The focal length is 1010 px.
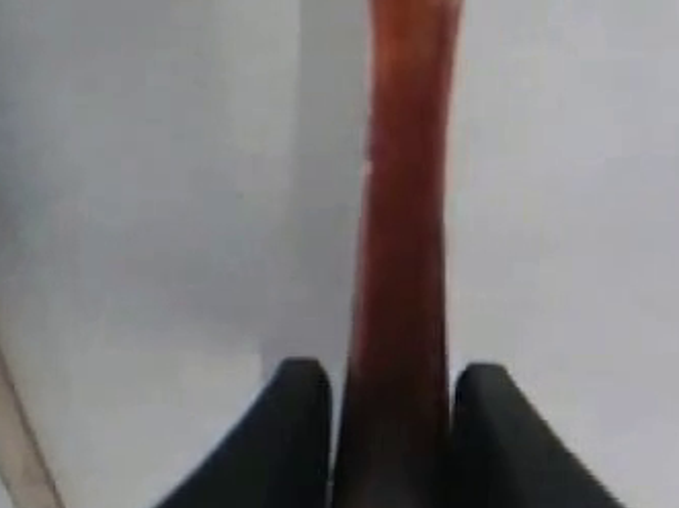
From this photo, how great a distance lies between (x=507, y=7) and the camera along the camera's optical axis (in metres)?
0.105

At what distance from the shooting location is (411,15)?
9.6cm

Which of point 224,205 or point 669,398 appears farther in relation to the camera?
point 669,398

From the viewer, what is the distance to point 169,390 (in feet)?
0.493

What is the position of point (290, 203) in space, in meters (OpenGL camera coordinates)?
(-0.006, 0.006, -0.124)

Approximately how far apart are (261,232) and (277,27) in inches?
1.23

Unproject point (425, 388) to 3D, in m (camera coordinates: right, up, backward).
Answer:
(0.009, -0.015, -0.111)

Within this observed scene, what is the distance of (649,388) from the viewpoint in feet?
0.530

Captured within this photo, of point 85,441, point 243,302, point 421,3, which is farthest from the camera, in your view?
point 85,441

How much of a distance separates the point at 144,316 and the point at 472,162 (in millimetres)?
49

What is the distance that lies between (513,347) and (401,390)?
0.146 ft

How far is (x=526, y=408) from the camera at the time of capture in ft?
0.345

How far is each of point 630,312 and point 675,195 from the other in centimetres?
2.4

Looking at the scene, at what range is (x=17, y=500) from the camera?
168mm

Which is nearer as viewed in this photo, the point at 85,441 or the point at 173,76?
the point at 173,76

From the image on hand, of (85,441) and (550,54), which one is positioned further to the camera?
(85,441)

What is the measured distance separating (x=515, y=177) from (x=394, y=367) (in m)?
0.030

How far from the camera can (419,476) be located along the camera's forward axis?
0.112 m

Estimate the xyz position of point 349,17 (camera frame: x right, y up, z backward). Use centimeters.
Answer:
(0.1, 2.5, -10.4)

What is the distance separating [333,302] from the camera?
0.455 feet

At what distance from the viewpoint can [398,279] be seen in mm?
108

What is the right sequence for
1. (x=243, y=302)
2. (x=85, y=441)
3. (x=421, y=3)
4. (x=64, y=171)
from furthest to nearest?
(x=85, y=441) → (x=243, y=302) → (x=64, y=171) → (x=421, y=3)
